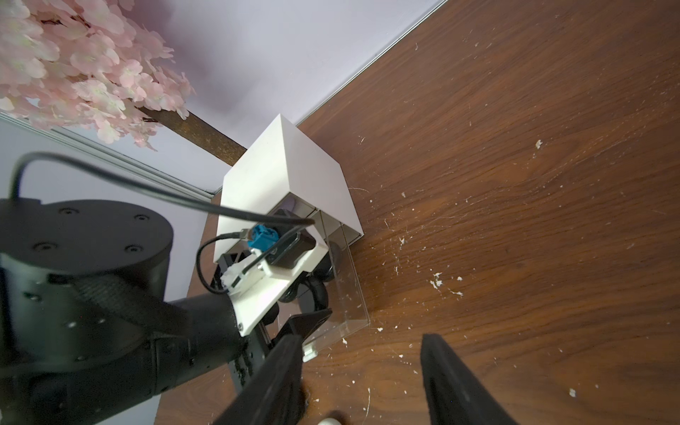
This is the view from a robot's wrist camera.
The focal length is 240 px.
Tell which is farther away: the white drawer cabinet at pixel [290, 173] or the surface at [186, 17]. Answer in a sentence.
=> I'd go with the surface at [186, 17].
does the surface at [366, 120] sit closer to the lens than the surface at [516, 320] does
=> No.
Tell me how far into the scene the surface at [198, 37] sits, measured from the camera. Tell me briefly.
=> Around 50.5 cm.
